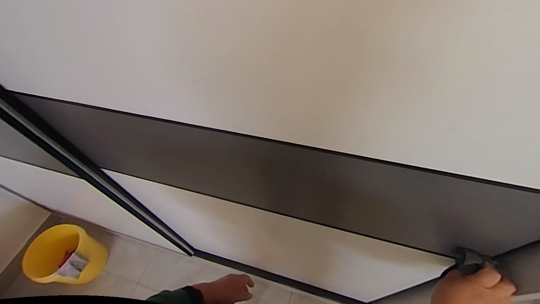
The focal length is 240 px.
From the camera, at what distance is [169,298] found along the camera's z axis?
46.0 cm

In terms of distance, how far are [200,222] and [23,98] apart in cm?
70.9

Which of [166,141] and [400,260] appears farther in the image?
[400,260]

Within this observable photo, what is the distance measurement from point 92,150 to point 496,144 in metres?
0.941

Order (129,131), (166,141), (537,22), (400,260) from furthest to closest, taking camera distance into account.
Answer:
(400,260), (166,141), (129,131), (537,22)

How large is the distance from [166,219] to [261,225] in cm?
41.3

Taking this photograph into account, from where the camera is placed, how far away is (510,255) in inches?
15.45

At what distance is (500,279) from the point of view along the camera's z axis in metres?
0.374

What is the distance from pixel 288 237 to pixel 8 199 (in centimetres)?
124.8

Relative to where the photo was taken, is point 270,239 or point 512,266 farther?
point 270,239

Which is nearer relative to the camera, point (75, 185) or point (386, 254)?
point (386, 254)

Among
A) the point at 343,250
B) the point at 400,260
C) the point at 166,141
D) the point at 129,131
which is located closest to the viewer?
the point at 129,131

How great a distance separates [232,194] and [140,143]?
0.419 m

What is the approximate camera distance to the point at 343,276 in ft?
3.513

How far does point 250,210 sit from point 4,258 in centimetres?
116.6

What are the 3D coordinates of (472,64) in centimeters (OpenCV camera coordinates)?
(36.1, -15.7, 43.6)

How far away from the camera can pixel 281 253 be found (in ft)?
3.766

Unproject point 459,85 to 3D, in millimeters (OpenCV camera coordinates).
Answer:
(357, -126, 460)

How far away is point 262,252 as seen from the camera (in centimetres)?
114.7

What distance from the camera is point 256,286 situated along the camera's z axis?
116.6cm

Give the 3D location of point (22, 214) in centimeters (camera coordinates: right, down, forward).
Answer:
(-115.4, 28.9, 113.8)

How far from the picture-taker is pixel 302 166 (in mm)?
1061

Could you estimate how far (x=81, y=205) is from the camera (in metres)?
1.148
